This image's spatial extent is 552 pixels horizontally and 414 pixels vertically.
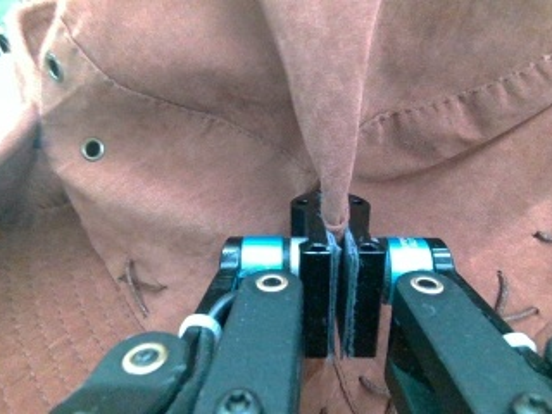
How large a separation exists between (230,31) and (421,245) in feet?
0.235

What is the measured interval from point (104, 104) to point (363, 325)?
0.101m

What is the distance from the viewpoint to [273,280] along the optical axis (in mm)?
77

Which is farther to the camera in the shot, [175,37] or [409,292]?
[175,37]

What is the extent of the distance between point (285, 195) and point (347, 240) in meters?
0.056

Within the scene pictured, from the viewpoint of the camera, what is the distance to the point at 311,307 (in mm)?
86

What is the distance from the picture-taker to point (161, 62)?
103mm

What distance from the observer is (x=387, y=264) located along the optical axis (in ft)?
0.275

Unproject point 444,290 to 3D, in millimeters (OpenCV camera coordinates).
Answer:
(32, 16, 71)

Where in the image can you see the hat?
(442, 130)

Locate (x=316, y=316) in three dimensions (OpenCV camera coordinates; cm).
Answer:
(0.9, 2.5, 8.7)

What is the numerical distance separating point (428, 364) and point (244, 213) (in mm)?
96

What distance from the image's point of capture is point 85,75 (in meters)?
0.111

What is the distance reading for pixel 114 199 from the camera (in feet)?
0.487

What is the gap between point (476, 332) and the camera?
6.0cm

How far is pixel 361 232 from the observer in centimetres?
9.4

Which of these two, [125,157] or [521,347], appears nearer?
[521,347]

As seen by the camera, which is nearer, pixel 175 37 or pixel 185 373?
pixel 185 373
